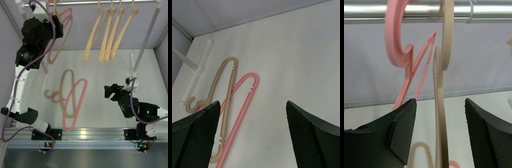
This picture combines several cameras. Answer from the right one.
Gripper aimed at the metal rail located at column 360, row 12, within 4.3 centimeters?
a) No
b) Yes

a

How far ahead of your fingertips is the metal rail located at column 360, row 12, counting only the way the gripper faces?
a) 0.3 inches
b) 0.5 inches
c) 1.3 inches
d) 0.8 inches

c

